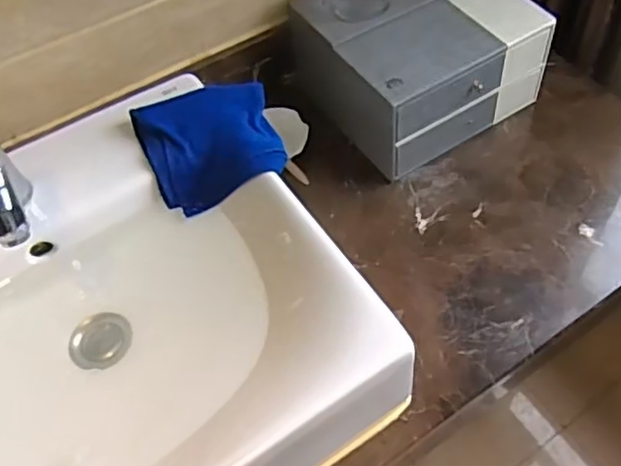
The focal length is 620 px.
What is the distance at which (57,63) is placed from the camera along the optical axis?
70.8 centimetres

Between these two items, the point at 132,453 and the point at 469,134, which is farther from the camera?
the point at 469,134

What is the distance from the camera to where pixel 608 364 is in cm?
134.9

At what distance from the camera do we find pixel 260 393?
1.797 feet

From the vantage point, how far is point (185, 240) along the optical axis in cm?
66.7

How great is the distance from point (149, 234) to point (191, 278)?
67 millimetres

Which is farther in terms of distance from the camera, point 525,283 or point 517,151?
point 517,151

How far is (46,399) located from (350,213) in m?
0.379

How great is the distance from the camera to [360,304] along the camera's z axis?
1.820 ft

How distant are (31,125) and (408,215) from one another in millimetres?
444

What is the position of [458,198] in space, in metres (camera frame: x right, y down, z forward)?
(0.185, -0.042, 0.764)

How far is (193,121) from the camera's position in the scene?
68.2 centimetres

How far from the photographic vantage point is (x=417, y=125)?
72.7cm

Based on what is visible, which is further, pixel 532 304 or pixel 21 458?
pixel 532 304

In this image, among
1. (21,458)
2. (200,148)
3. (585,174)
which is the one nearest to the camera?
(21,458)

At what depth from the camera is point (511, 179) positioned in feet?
2.545

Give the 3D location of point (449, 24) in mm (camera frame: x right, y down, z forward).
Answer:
(171, -255, 758)

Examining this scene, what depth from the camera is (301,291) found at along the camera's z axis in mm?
580

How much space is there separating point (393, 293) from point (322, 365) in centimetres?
18.0

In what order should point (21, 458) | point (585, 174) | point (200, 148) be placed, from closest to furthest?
point (21, 458)
point (200, 148)
point (585, 174)

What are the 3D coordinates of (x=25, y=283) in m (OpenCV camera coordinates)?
(-0.278, 0.050, 0.645)

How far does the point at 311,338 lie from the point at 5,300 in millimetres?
305

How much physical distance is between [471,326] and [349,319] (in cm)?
18.0
